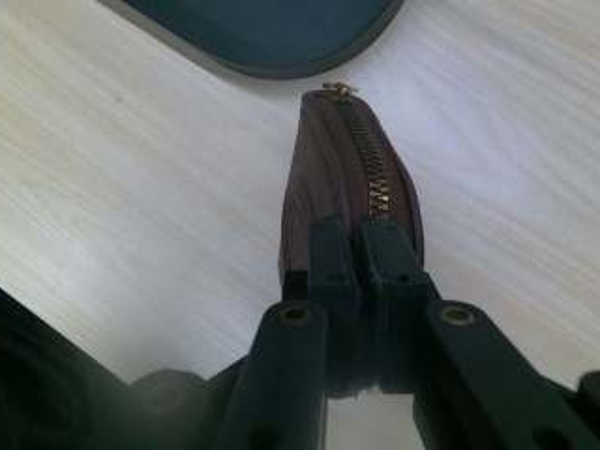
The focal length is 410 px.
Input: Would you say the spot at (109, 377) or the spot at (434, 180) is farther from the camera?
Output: spot at (109, 377)
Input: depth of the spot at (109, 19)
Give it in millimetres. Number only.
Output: 245
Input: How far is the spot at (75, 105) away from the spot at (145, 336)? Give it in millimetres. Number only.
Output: 151
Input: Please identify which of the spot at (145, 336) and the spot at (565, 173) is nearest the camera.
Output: spot at (565, 173)
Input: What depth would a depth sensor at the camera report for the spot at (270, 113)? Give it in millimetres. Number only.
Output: 238
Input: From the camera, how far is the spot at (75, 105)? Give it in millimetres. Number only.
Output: 254
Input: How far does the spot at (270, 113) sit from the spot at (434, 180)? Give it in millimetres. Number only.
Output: 101
